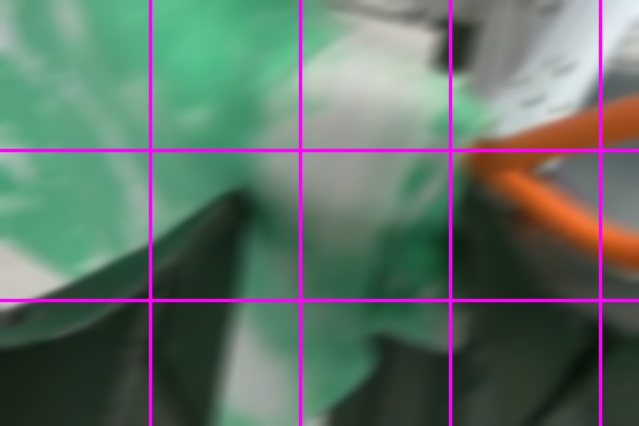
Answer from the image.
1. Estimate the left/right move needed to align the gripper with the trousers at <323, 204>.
I'd say 0.007 m left.
